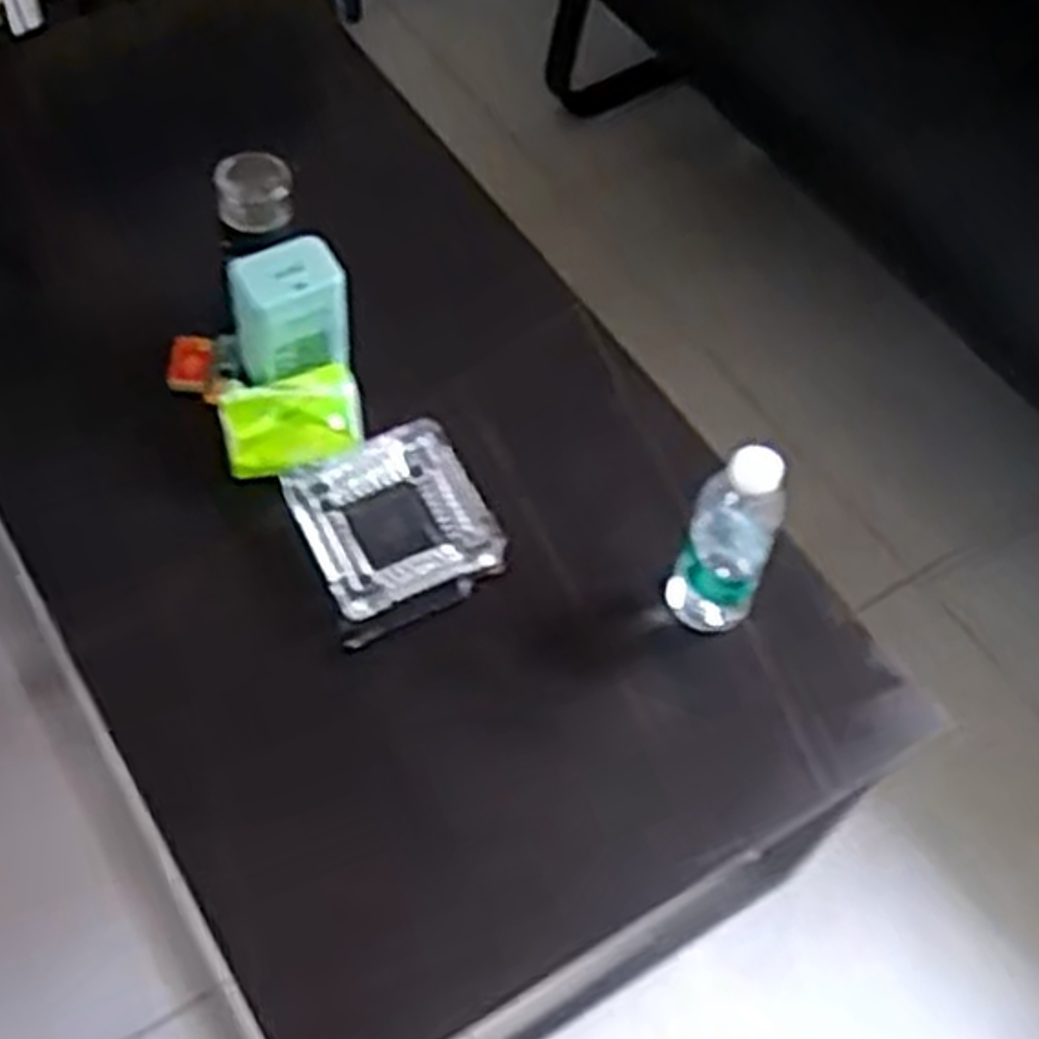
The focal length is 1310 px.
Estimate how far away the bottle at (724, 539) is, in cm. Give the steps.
Edges: (765, 445), (694, 633)
Physical size ≈ 16.0 cm
Size in pixels = √((765 - 694)² + (633 - 445)²) = 201 px
Depth = focal length · physical size / size in pixels = 1310 · 16.0 / 201 = 104.3 cm
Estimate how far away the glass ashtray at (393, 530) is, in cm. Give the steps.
Edges: (313, 564), (478, 489)
Physical size ≈ 16.2 cm
Size in pixels = √((478 - 313)² + (564 - 489)²) = 181 px
Depth = focal length · physical size / size in pixels = 1310 · 16.2 / 181 = 117.2 cm
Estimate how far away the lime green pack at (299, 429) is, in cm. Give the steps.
Edges: (222, 437), (362, 409)
Physical size ≈ 13.0 cm
Size in pixels = √((362 - 222)² + (437 - 409)²) = 143 px
Depth = focal length · physical size / size in pixels = 1310 · 13.0 / 143 = 119.1 cm
